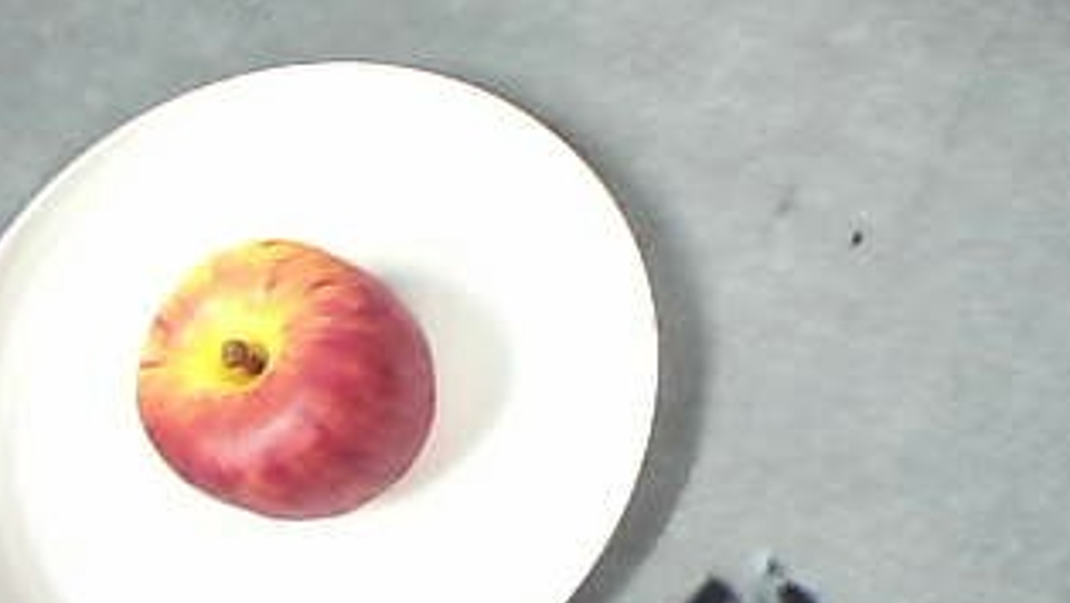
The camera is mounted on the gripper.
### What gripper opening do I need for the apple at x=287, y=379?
About 7.4 cm

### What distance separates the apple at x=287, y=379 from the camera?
About 38.3 cm

